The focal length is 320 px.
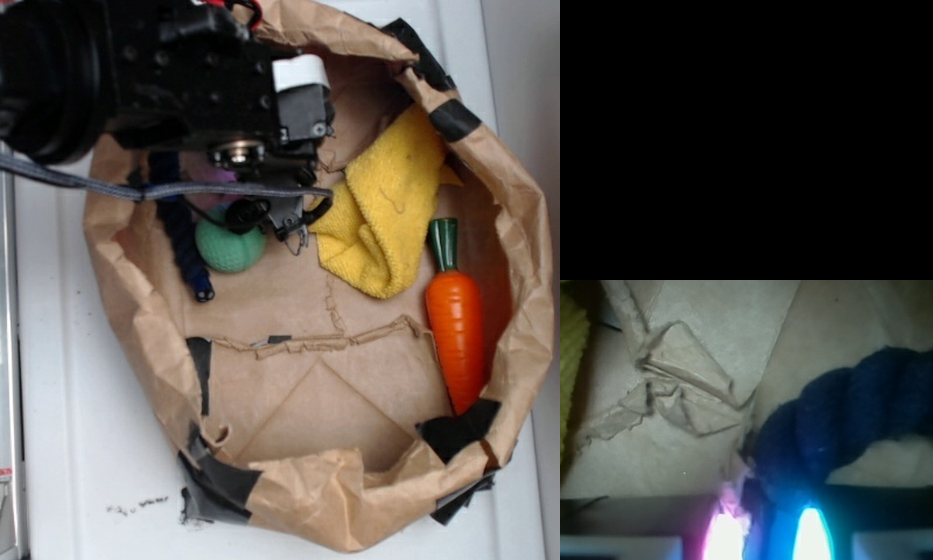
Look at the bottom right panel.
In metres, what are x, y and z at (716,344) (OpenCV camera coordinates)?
(-0.008, -0.020, 0.083)

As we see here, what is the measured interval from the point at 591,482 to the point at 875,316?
0.087 m

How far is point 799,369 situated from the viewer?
85mm

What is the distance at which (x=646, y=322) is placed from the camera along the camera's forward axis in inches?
3.15

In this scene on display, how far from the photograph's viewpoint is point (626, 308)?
0.079 meters

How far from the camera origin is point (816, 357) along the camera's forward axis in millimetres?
85

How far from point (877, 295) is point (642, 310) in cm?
6.3

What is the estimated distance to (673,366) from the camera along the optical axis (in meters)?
0.080

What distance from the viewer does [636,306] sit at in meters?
0.080

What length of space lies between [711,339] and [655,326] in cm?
1.5

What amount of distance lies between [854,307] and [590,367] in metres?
0.072

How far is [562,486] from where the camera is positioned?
79 millimetres

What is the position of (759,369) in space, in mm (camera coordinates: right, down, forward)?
(3, -13, 84)

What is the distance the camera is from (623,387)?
8.0cm

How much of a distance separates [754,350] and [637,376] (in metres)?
0.031

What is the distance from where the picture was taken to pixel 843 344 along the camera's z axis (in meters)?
0.085

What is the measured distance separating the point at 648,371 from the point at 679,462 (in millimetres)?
24

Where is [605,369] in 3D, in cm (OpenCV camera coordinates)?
(-3.5, -1.3, 8.0)
